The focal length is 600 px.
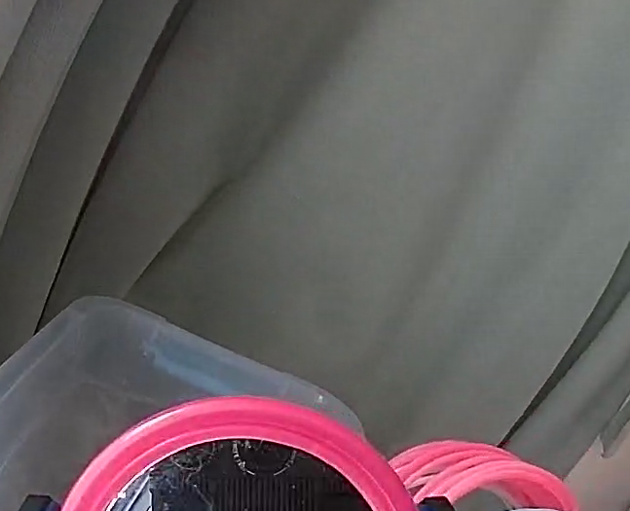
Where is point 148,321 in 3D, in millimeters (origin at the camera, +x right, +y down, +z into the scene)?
(-114, 45, 398)

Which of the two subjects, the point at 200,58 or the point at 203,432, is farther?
the point at 200,58

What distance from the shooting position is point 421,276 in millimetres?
556

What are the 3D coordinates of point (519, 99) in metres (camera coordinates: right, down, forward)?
(0.188, -0.146, 0.513)

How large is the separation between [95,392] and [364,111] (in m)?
0.31

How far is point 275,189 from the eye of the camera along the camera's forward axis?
0.52 metres

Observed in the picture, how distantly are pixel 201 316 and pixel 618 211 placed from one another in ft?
1.36

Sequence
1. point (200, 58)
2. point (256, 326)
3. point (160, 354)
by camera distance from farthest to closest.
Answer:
point (256, 326) → point (200, 58) → point (160, 354)

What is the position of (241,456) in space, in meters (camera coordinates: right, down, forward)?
(-0.014, 0.038, 0.109)

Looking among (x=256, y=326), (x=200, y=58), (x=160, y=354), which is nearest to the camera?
(x=160, y=354)

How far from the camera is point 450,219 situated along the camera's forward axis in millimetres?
541

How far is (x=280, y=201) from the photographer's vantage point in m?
0.52

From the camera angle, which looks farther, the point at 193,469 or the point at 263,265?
the point at 263,265

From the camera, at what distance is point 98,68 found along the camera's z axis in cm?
44.6

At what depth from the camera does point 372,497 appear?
0.329ft

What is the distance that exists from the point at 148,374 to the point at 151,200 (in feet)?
0.60

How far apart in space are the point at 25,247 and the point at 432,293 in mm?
376

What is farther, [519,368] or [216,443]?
[519,368]

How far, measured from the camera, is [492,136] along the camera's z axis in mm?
520

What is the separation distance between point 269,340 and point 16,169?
32.8 centimetres

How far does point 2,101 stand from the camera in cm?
25.1

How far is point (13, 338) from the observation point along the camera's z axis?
0.50 m

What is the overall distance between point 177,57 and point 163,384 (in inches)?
11.03
